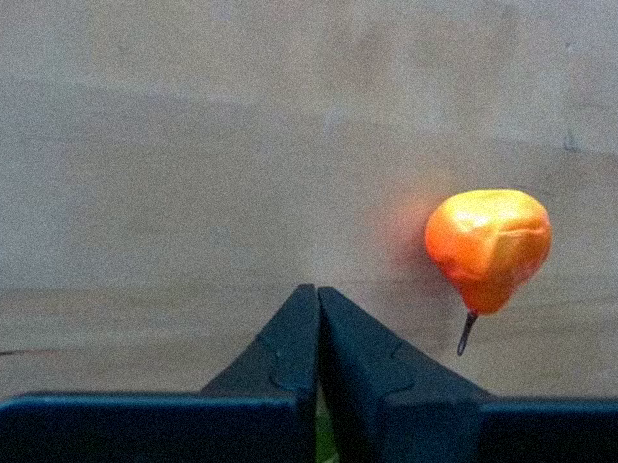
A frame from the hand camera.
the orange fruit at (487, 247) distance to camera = 11 centimetres
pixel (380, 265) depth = 13 centimetres
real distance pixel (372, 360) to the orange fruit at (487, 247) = 6 centimetres
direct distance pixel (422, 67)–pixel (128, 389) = 12 centimetres
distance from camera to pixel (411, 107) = 13 centimetres
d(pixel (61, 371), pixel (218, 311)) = 4 centimetres
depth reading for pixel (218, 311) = 11 centimetres
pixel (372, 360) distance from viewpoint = 7 centimetres
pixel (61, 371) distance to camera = 9 centimetres
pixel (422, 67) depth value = 13 centimetres
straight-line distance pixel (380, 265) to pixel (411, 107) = 5 centimetres
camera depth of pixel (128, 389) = 10 centimetres
